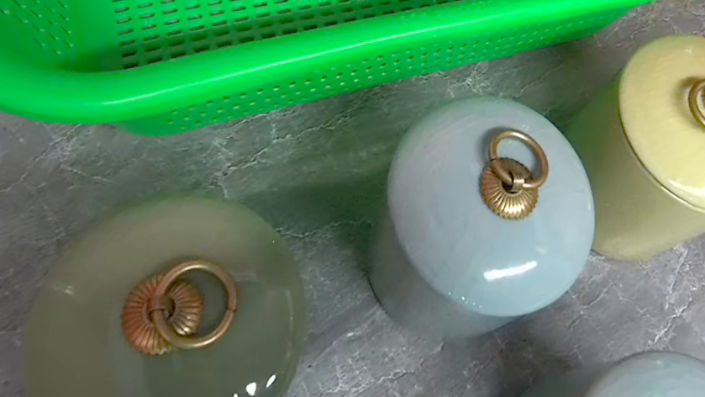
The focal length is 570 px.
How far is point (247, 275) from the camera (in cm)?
17.5
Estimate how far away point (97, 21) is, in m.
0.295
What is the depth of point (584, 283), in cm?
29.5
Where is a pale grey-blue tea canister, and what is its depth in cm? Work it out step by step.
Location: (480, 245)
Opposite edges: (385, 197), (589, 246)
Apparent span = √((589 − 385)² + (246 − 197)²) = 210 px
True span ≈ 7.6 cm
Distance from the camera = focal length × true span / apparent span = 570 × 7.6 / 210 = 20.6 cm
